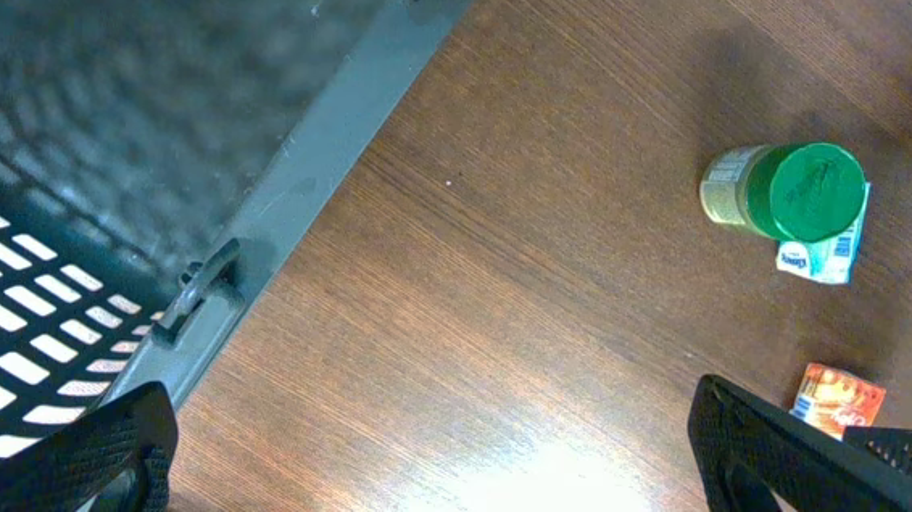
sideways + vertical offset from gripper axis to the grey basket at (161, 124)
left by 19.0 centimeters, down by 2.5 centimeters

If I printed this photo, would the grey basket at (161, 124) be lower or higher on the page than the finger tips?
higher

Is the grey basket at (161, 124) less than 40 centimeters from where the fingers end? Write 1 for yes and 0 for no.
1

